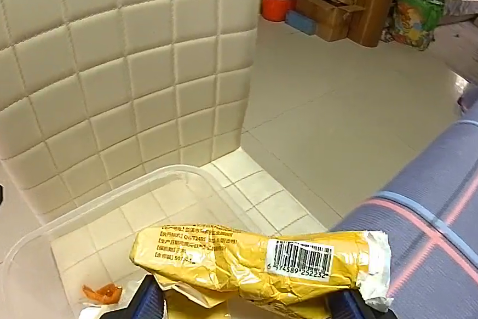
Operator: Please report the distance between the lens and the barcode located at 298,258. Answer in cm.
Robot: About 10.2 centimetres.
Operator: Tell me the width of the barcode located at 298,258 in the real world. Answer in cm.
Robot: About 1.1 centimetres.
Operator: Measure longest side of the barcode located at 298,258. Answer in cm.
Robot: About 2.0 centimetres.
